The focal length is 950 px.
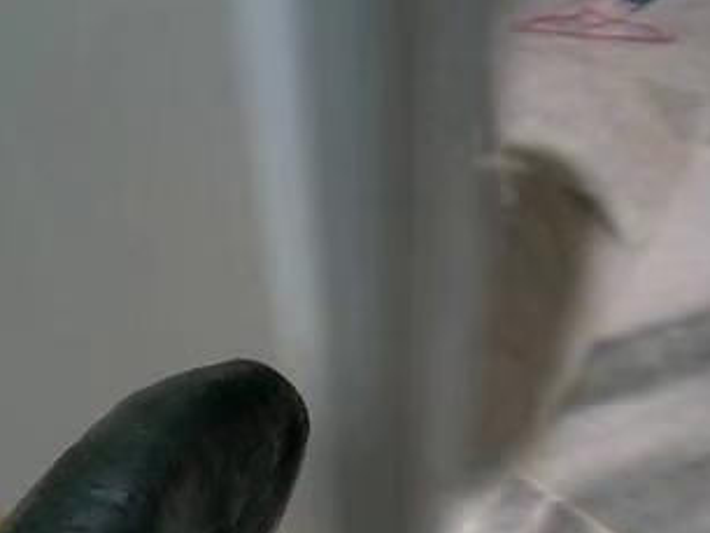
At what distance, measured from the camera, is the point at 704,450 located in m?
0.942

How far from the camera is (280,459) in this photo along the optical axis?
0.101m

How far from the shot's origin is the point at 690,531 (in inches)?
34.59

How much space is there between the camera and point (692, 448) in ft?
3.100

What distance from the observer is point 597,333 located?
105.7cm

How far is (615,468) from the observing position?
36.57 inches

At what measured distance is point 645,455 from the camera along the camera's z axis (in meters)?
0.940

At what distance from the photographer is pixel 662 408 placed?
0.982 metres
